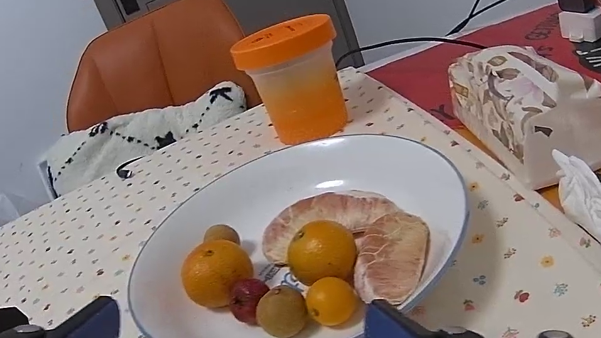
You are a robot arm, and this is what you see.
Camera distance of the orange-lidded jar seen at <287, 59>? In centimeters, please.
40.6 centimeters, roughly.
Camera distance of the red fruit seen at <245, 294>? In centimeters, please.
25.3 centimeters, roughly.
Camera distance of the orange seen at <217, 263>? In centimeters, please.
26.9 centimeters, roughly.
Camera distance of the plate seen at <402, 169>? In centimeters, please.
29.5 centimeters, roughly.
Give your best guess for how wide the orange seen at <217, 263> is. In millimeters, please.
I'd put it at 42 millimeters.
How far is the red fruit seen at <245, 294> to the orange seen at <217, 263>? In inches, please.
Approximately 1.1 inches.
